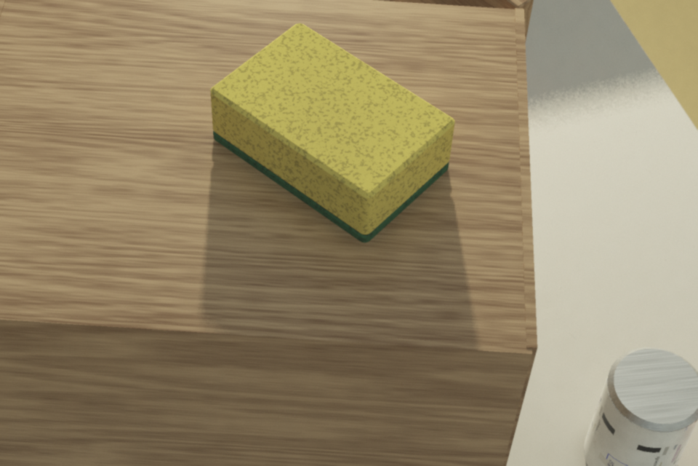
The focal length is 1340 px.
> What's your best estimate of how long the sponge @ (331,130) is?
~0.119 m
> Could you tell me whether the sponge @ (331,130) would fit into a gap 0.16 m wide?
yes
